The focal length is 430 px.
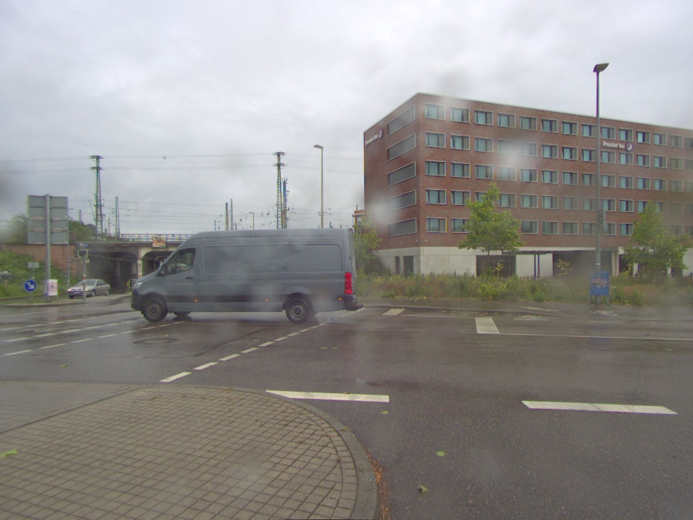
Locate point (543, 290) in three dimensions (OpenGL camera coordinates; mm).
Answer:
(8095, -1233, -17905)

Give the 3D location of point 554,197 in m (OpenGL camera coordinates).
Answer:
(25.69, 7.45, -54.00)

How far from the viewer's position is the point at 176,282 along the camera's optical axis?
1221 centimetres

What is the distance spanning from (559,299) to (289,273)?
38.0ft

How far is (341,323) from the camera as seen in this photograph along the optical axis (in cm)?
1135

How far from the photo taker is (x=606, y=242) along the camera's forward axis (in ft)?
182

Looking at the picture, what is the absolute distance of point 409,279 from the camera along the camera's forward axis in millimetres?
21273

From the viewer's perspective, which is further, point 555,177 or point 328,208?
point 555,177

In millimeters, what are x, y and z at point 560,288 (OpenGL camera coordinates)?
(8647, -1132, -17678)

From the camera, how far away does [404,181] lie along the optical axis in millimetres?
49557

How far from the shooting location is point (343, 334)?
11775 millimetres

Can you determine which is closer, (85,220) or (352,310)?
(352,310)

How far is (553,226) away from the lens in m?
53.9

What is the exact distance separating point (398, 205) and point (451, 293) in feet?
106

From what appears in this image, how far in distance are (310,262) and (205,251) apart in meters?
3.18

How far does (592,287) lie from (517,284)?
3055 mm

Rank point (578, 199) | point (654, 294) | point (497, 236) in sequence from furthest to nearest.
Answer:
point (578, 199), point (497, 236), point (654, 294)

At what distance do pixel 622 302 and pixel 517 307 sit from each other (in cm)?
479

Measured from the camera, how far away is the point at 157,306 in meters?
12.2

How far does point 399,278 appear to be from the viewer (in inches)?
869

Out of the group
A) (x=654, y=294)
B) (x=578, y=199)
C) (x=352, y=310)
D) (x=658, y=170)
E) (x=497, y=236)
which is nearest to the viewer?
(x=352, y=310)

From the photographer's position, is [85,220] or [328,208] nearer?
[328,208]

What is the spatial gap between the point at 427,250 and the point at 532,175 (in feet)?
56.2
